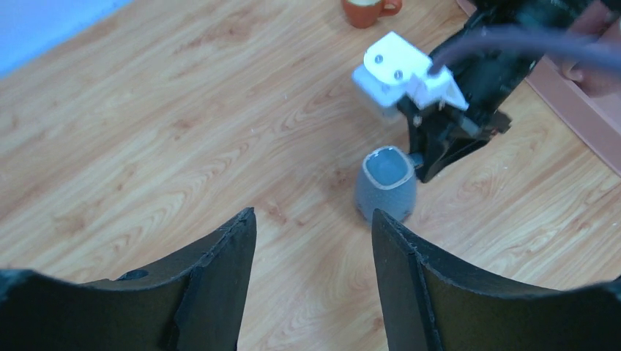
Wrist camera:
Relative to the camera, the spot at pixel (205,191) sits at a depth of 40.0 centimeters.
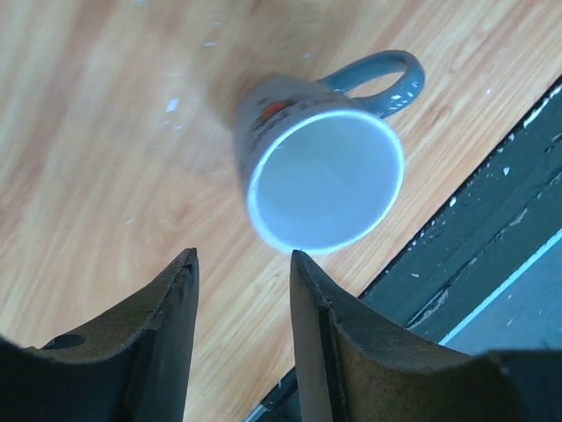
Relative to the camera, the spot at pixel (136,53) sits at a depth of 21.1 centimeters.
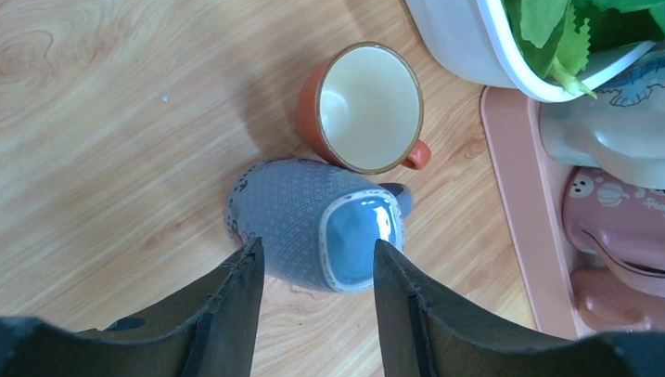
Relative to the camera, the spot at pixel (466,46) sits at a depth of 23.9 centimeters.
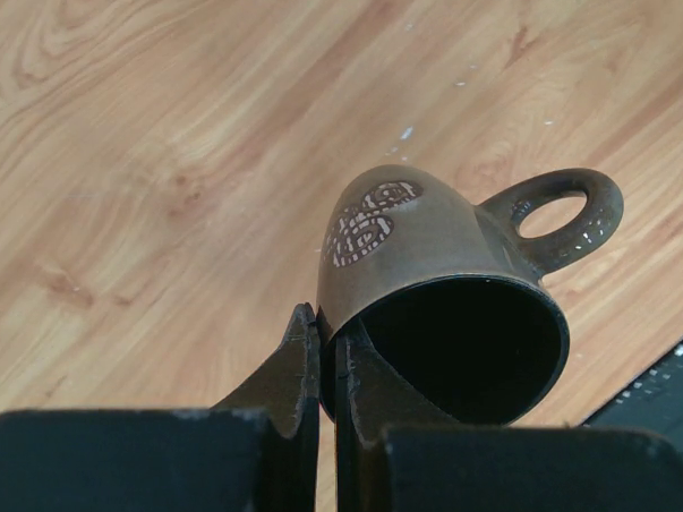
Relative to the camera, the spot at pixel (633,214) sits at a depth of 28.5 centimeters.
